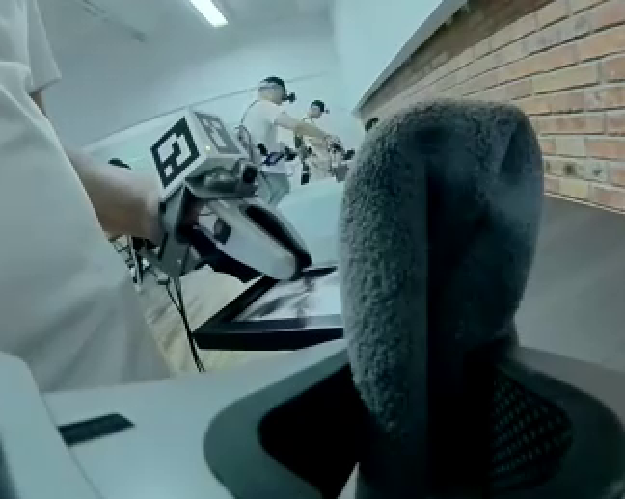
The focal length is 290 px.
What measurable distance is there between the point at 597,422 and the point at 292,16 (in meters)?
5.26

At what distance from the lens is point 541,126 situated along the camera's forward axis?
1.979 feet

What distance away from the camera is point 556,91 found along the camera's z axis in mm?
494

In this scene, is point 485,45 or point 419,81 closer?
point 485,45

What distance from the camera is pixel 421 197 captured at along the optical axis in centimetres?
7.4

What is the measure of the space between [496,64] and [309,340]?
102.3cm

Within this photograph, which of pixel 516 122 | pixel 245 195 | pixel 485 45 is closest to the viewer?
pixel 516 122

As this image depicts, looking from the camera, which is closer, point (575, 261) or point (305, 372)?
point (305, 372)

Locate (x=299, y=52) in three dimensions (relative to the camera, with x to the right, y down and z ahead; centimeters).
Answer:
(-38.1, -294.5, 403.4)

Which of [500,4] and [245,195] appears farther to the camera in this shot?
[500,4]

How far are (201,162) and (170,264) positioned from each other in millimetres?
122

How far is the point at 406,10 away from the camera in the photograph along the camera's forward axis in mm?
1046

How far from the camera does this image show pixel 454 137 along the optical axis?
69 mm

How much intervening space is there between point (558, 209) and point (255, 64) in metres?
4.73

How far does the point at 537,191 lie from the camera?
0.07 metres

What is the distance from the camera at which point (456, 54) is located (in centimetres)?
95.4

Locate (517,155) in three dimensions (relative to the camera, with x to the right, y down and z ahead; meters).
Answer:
(0.059, -0.027, 0.068)

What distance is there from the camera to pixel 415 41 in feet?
3.82

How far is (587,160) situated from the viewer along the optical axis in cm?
47.2

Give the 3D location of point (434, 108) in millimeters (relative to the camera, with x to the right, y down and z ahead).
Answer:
(32, -39, 70)

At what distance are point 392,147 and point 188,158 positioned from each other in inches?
9.76

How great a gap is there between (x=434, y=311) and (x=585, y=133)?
0.75 metres

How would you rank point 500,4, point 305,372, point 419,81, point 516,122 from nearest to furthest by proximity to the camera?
point 516,122 < point 305,372 < point 500,4 < point 419,81
